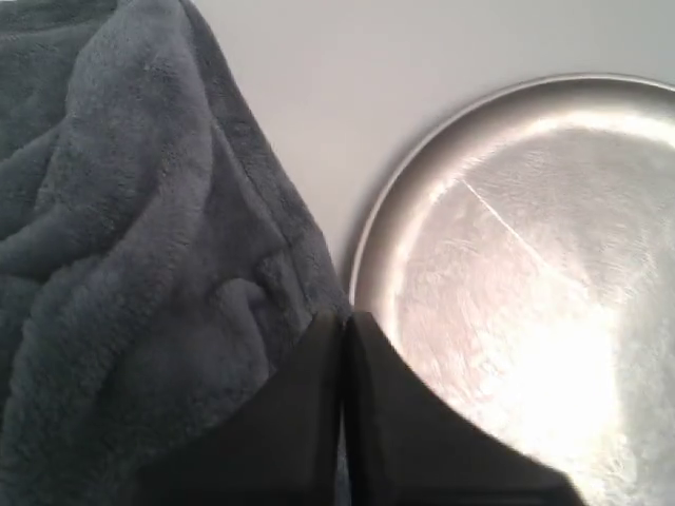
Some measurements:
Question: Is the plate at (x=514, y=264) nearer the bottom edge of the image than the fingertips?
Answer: no

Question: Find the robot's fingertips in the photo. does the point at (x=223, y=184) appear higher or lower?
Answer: higher

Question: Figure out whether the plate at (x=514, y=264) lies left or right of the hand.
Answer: right

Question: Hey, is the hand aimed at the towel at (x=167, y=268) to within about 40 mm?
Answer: no

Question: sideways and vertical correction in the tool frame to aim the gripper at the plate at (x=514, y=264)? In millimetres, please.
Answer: right: 92, down: 36

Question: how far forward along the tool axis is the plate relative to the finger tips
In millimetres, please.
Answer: 144

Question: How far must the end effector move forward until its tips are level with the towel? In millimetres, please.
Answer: 85

